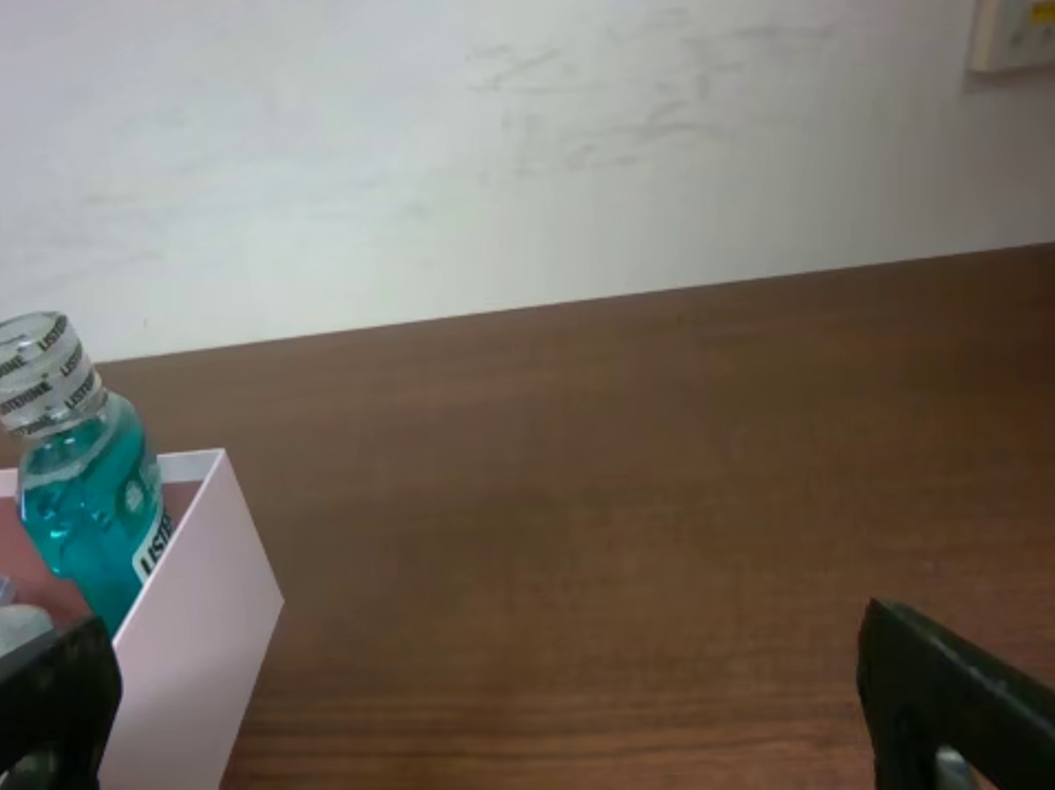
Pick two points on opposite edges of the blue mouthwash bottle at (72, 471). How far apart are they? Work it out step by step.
Real span ≈ 4.6 cm
Edges: (18, 489), (148, 446)
Span in the image = sqrt((148 - 18)^2 + (489 - 446)^2) = 137 px
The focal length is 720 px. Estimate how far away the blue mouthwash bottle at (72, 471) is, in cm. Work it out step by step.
Distance from the camera = focal length * real span / span in the image = 720 * 4.6 / 137 = 24.2 cm
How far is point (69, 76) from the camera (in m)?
0.547
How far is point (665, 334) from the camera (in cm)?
53.8
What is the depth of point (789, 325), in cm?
52.2
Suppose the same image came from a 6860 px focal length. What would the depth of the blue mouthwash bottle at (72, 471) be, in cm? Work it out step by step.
Distance from the camera = focal length * real span / span in the image = 6860 * 4.6 / 137 = 230.3 cm
